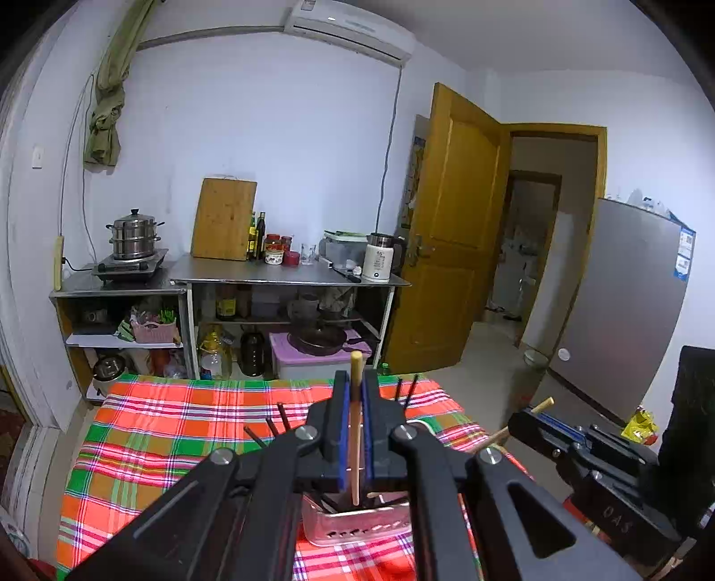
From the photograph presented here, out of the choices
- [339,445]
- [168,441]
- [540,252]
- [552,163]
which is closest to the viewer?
[339,445]

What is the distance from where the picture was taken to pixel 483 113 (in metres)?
1.35

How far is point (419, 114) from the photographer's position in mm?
1545

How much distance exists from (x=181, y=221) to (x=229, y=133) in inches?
21.83

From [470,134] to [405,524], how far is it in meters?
1.89

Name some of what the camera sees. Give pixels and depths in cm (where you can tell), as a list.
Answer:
- kettle (380, 257): 133.8 cm
- pink utensil holder (357, 523): 22.9 cm
- pale wooden chopstick (355, 429)
- yellow door (452, 233): 160.5 cm
- steamer pot (133, 235): 89.5 cm

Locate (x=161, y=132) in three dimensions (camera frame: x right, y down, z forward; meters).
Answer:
(-1.042, -0.946, 0.981)

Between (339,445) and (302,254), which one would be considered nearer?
(339,445)

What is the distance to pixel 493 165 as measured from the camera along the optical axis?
1551 millimetres

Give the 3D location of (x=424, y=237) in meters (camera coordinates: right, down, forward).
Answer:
(0.406, -0.403, 1.516)

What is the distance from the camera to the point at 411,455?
7.0cm

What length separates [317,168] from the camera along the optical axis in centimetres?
145.9

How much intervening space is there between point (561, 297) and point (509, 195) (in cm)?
145.7

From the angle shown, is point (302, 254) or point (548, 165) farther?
point (548, 165)

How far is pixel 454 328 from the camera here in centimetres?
196.9

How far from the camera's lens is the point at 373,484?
0.219 ft

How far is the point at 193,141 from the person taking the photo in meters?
1.10

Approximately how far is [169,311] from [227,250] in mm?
490
